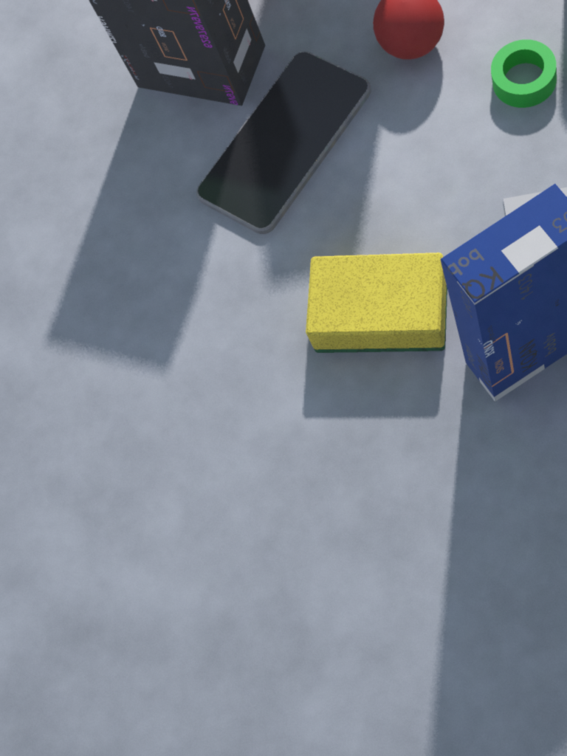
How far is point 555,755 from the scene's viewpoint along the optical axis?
0.867 m

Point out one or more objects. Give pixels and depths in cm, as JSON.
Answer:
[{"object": "sponge", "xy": [377, 303], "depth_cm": 97.2}, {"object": "phone", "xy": [283, 142], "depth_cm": 107.4}]

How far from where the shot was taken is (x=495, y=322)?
2.785 feet

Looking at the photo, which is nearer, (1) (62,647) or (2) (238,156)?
(1) (62,647)

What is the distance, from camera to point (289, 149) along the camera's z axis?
1.070 m

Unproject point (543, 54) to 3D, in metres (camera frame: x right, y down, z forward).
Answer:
(0.202, -0.252, 1.039)

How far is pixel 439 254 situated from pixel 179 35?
26.7 cm

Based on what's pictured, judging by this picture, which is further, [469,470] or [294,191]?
[294,191]

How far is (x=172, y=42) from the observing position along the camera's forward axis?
3.425 ft

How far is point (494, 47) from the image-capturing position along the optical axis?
1.073 metres

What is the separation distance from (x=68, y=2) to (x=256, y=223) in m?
0.302

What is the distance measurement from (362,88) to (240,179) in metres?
0.123

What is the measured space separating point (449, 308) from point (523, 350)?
10.0cm

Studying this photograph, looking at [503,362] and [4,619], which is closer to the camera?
[503,362]

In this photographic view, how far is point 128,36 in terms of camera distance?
1058mm

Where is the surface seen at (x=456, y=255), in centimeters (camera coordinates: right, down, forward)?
(10.6, -7.5, 82.1)

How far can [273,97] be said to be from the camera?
3.580 feet

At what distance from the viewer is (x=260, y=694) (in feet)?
3.030
